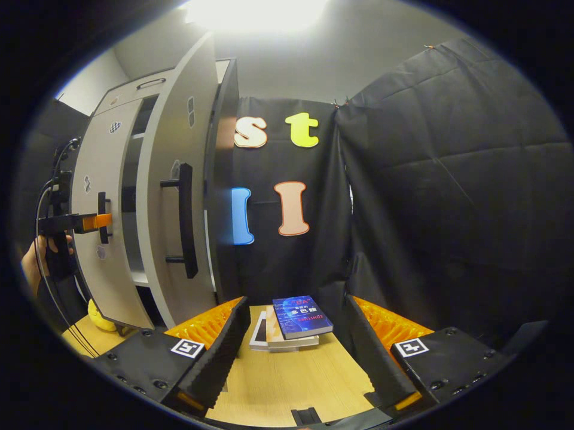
Q1. Depth estimate for the surface at <177, 150>, please.
A1. It's 22.5 cm away.

Q2. Depth reading at the surface at <318, 215>?
A2. Maybe 102.9 cm.

Q3. Of the surface at <189, 343> and the surface at <439, 274>, which is a longer way from the camera?
A3. The surface at <439, 274>, it's more distant.

Q4. Kindly provide the distance between the surface at <189, 343> and the surface at <418, 187>.
A4. It comes to 74.3 cm.

Q5. How far is the surface at <298, 116> from me, looking through this camera?
A5. It's 104.2 cm away.

Q6. From the surface at <439, 274>, how far is the surface at <197, 188>?
A6. Best guess: 77.0 cm.

Q7. Please tell me the depth of the surface at <418, 187> as seen from the camera.
A7. Approximately 56.9 cm.

Q8. how far apart the surface at <318, 215> and the surface at <177, 150>
A8. Estimated: 87.4 cm.

